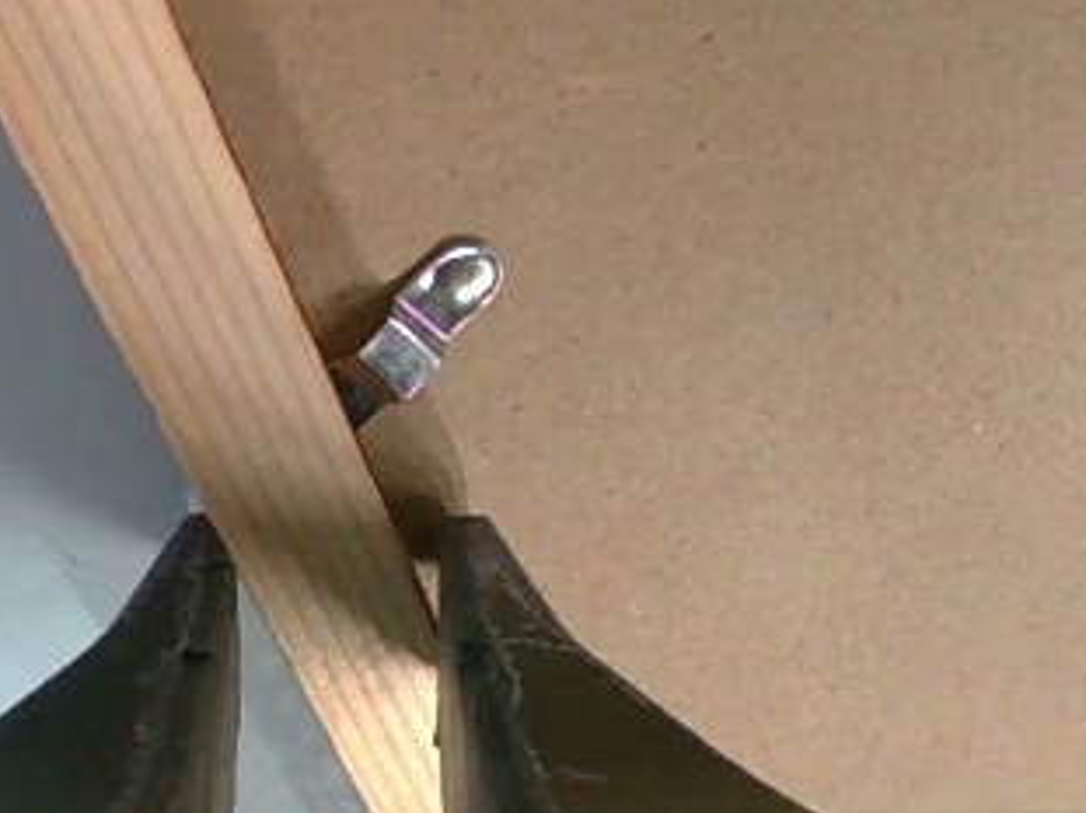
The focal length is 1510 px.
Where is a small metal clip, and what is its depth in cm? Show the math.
Location: (434, 308)
Edge pixels: (347, 413), (485, 246)
Apparent size = sqrt((485 - 347)**2 + (413 - 246)**2) = 217 px
Real size ~ 2.0 cm
Distance from the camera = focal length * real size / apparent size = 1510 * 2.0 / 217 = 13.9 cm
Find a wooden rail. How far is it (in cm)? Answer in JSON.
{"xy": [68, 47], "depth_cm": 11.0}
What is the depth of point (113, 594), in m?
0.155
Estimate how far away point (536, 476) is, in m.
0.154
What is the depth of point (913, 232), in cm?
15.2
